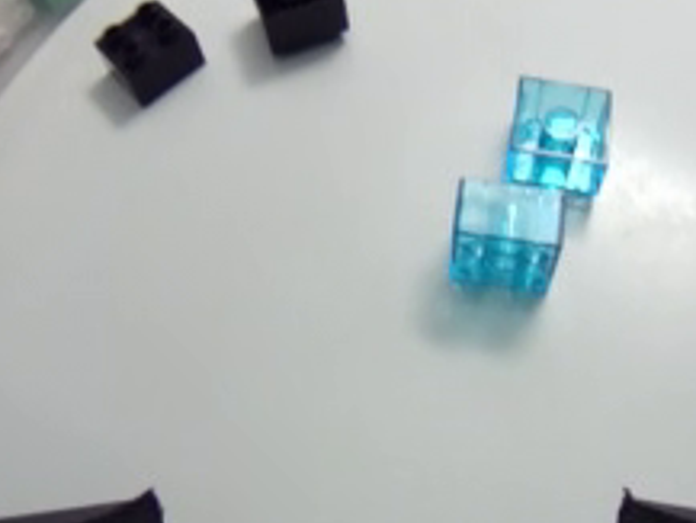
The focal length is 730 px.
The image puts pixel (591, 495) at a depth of 8 inches.
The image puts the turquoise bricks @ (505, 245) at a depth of 8 inches.
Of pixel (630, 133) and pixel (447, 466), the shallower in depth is pixel (447, 466).
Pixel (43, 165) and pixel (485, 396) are 8 inches apart.
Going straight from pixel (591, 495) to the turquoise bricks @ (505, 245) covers 3 inches.
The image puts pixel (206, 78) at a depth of 11 inches.
